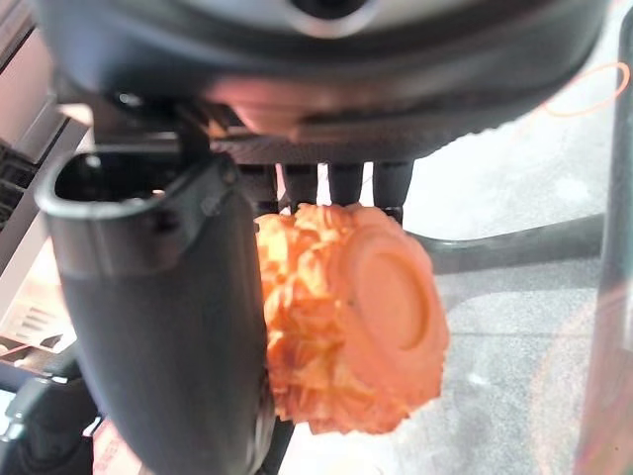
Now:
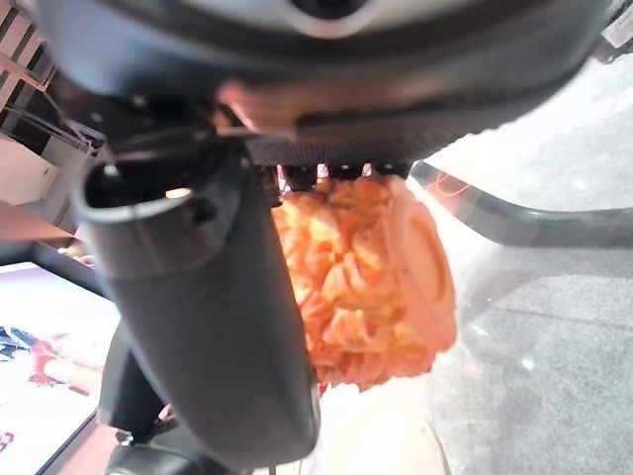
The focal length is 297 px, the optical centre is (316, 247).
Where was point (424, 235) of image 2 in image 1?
moved
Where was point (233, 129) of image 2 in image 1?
on the gripper
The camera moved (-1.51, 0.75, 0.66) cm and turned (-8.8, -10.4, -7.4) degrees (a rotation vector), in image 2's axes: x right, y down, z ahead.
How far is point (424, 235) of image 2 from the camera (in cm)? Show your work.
Match in image 1: it moved, so can't triangulate
Estimated depth ≈ 10.2 cm
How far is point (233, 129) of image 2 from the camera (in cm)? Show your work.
Match in image 1: it moves with the camera, so can't triangulate
Estimated depth ≈ 5.2 cm
